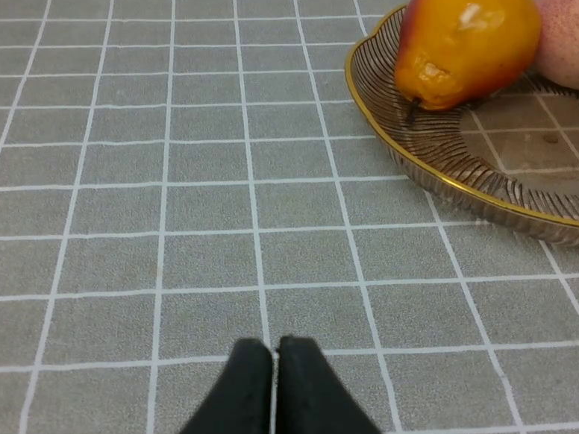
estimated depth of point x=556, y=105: 17 in
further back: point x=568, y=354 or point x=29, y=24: point x=29, y=24
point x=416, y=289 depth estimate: 12 in
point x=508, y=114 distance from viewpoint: 17 in
